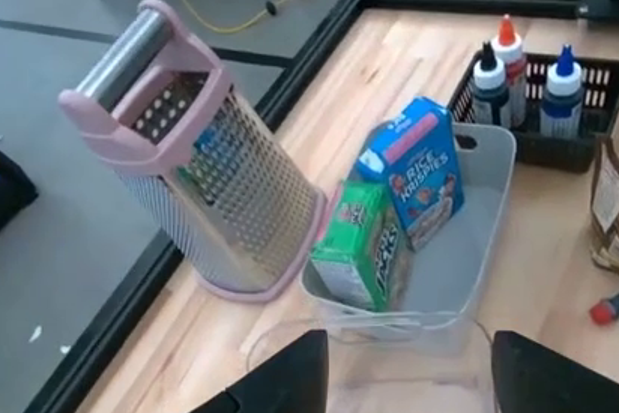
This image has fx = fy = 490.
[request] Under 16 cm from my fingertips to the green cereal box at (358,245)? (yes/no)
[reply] no
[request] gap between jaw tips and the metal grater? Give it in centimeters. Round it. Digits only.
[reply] 33
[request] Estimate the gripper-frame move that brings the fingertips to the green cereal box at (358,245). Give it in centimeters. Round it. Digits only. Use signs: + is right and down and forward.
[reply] (-2, 4, 23)
